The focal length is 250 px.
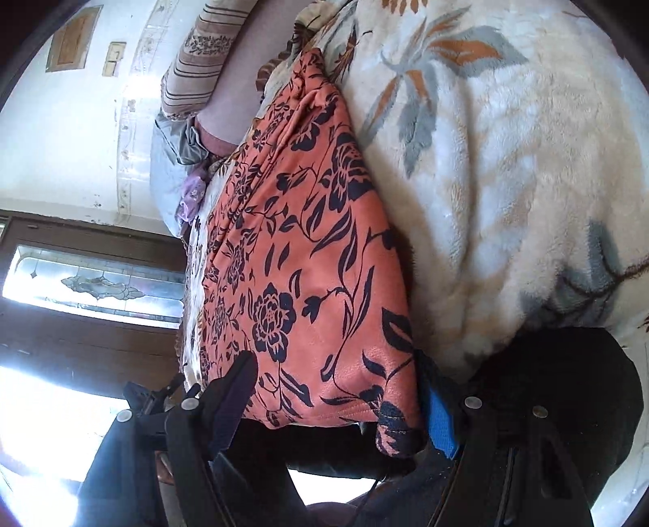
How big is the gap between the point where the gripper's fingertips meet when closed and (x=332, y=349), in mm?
9

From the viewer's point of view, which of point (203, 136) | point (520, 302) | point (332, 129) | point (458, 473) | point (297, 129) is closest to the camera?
point (458, 473)

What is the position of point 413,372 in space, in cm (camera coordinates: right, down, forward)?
(3.6, 3.6, 9.3)

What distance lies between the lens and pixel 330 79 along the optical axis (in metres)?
0.231

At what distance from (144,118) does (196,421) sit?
1291 millimetres

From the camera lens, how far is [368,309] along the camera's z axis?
116 mm

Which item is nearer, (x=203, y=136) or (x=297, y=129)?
(x=297, y=129)

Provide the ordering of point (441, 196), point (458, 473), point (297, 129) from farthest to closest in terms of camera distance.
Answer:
point (297, 129) → point (441, 196) → point (458, 473)

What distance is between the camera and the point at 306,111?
23.7 centimetres

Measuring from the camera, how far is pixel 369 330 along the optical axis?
11.2 cm

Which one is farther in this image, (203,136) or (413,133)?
(203,136)

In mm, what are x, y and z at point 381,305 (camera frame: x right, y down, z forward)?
(25, 10, 110)

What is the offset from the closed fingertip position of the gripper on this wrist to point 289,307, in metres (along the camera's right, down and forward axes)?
(-0.028, -0.019, 0.056)

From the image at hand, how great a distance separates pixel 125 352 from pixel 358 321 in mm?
1381

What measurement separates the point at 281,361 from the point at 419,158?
6.63 inches

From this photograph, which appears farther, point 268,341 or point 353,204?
point 268,341

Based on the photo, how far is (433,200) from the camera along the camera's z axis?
10.6 centimetres

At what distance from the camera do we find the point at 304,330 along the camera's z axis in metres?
0.166

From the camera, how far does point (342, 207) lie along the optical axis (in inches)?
5.89

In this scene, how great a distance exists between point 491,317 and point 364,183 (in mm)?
101

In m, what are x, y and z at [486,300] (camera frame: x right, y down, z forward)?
(0.067, 0.007, 0.089)

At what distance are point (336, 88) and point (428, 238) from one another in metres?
0.217

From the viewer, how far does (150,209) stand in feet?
3.851

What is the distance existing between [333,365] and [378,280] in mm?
55

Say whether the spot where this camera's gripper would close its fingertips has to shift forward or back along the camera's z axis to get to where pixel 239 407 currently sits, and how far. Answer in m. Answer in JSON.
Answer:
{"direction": "back", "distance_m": 0.041}

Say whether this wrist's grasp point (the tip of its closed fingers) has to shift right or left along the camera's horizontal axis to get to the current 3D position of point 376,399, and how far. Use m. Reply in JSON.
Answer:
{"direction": "right", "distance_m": 0.024}

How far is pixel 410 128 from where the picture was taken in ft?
0.391
